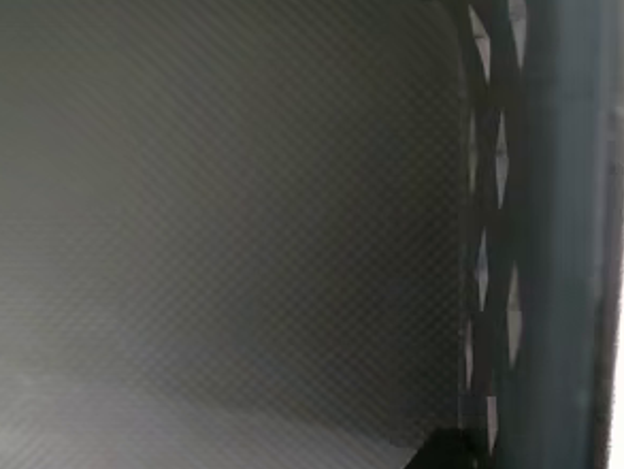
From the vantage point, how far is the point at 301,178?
0.389ft

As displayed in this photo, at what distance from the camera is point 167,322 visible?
0.122 metres

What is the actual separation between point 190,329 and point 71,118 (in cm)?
3.4

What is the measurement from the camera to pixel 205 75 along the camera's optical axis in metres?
0.119

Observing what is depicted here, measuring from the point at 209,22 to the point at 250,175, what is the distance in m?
0.021

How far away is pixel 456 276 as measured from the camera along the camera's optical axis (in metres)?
0.117

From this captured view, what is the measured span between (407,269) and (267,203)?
22mm

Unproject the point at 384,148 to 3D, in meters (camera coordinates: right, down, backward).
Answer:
(0.010, -0.012, -0.117)

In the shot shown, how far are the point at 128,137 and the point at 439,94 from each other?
4.4cm

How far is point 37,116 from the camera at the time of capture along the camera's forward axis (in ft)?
0.398

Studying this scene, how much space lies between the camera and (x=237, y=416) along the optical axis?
0.123 m

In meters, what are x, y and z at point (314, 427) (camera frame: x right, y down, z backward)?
(0.000, 0.029, -0.122)

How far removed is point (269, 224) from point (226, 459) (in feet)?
0.118

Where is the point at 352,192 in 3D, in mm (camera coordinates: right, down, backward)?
(6, -6, -118)

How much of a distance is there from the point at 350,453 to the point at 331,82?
5.4cm

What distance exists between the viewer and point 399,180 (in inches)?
4.61

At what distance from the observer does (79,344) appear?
12.4cm

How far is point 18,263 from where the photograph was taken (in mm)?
123
